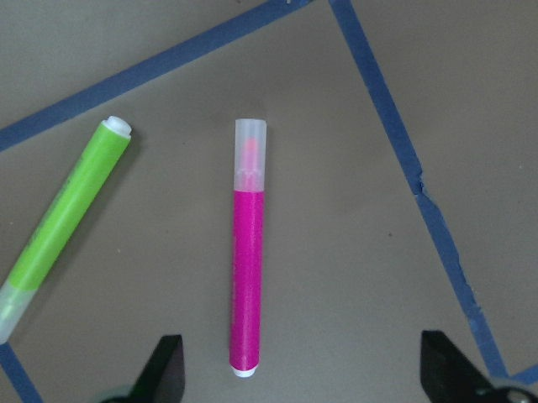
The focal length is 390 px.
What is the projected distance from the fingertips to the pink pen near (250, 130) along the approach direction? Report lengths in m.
0.040
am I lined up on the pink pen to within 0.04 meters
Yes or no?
no
